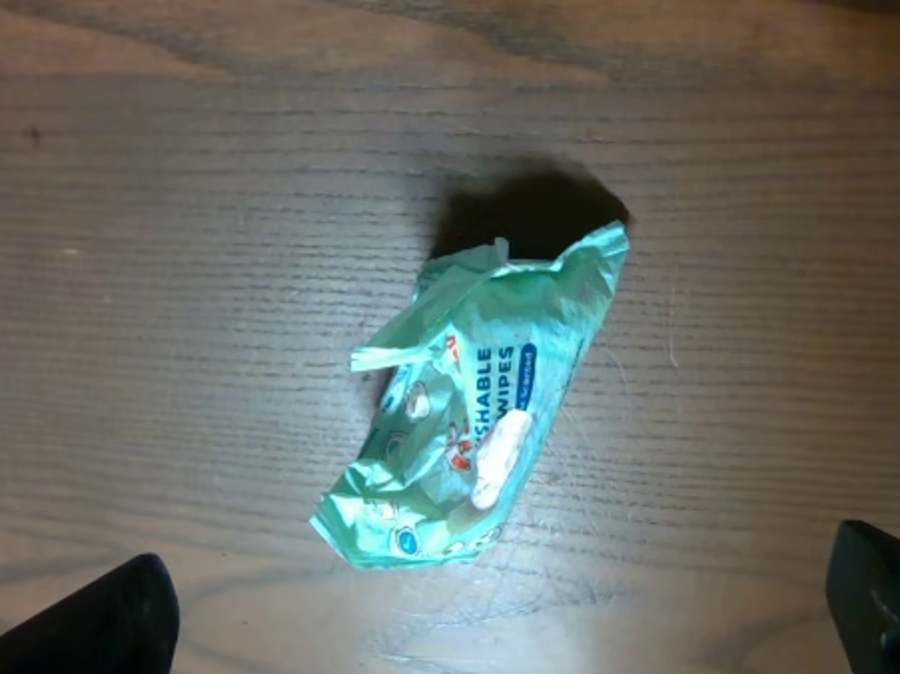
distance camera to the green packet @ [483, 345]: 15.5 centimetres
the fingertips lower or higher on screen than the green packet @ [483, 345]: lower
